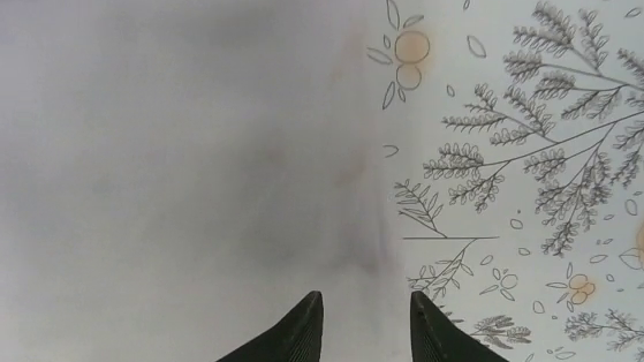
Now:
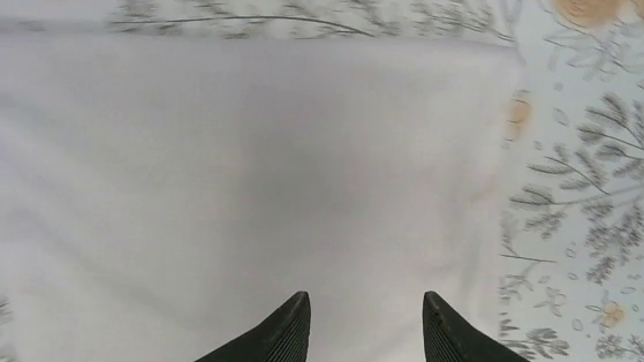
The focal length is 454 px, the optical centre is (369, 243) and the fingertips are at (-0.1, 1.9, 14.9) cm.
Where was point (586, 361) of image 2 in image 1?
[555, 346]
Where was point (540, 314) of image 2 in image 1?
[489, 300]
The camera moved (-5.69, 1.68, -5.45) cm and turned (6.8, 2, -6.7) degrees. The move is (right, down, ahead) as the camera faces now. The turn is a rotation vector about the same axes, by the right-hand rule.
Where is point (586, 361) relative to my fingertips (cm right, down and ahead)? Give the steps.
Same point in image 1: (555, 346)
Lens distortion: small
With the camera's turn undone = (555, 346) rotated by (-6.8, -2, 6.7) degrees = (527, 424)
Shift in y = 424 − 361 = 63 px
Pixels from centre = 424 − 243 = 181 px
Depth = (focal length × move down − pixels from centre × move ahead) ÷ shift = (454 × 1.68 − 181 × (-5.45)) ÷ 63 = (762.72 − (-986.45)) ÷ 63 = 1749.17 ÷ 63 = 27.8 cm
Right of the camera ≈ 13.5 cm
Down from the camera ≈ 7.3 cm
Offset = (right, down, depth) − fingertips = (13.5, 7.3, 27.8) − (-0.1, 1.9, 14.9) = (13.6, 5.4, 12.9) cm
Between the fingers? no
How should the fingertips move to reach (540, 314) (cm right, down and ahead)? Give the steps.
Same point in image 1: (489, 300)
Lens distortion: small
With the camera's turn undone = (489, 300) rotated by (-6.8, -2, 6.7) degrees = (464, 368)
Shift in x = 464 − 540 = -76 px
Pixels from centre = 464 − 369 = 95 px
Depth = (focal length × move right − pixels from centre × move ahead) ÷ shift = (454 × (-5.69) − 95 × (-5.45)) ÷ (-76) = (-2583.26 − (-517.75)) ÷ (-76) = -2065.51 ÷ (-76) = 27.2 cm
Right of the camera = (x − centre x) × depth ÷ focal length = (540 − 369) × 27.2 ÷ 454 = 10.2 cm
Down from the camera = (y − centre y) × depth ÷ focal length = (314 − 243) × 27.2 ÷ 454 = 4.3 cm
Offset = (right, down, depth) − fingertips = (10.2, 4.3, 27.2) − (-0.1, 1.9, 14.9) = (10.3, 2.4, 12.3) cm
Between the fingers? no
